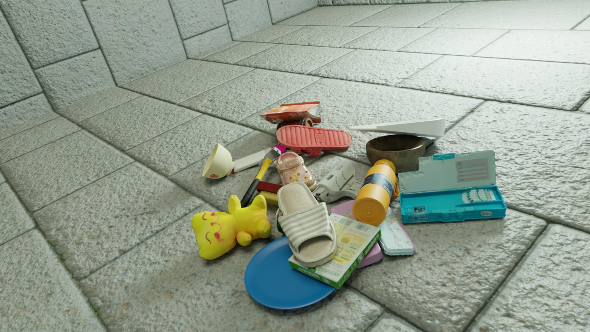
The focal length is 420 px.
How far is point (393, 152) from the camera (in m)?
1.15
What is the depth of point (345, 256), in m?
0.90
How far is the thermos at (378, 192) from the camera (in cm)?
103.4
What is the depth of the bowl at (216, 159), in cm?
136.3
